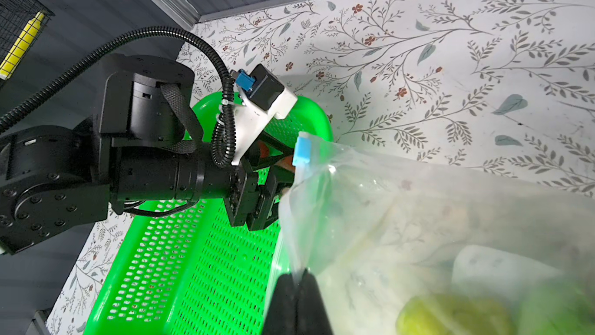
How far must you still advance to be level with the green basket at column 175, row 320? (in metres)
Around 0.194 metres.
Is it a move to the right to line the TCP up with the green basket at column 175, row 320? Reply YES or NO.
NO.
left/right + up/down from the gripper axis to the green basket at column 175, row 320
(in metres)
0.170 metres to the left / 0.331 metres down.
